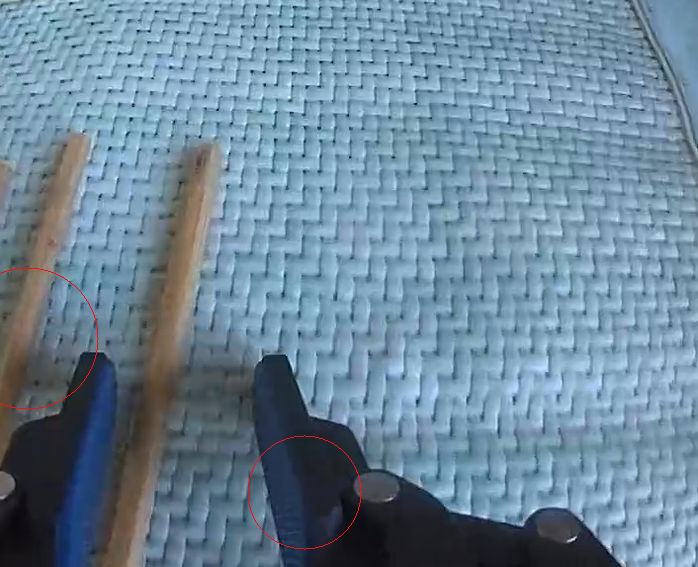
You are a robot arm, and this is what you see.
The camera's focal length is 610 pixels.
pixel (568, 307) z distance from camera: 144 millimeters.
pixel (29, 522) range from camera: 68 millimeters.
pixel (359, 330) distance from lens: 136 millimeters.
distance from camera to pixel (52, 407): 119 millimeters.
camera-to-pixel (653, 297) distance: 148 millimeters.
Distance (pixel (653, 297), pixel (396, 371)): 74 millimeters.
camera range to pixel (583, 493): 127 millimeters.
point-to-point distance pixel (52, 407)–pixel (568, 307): 122 millimeters.
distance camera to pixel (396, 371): 133 millimeters.
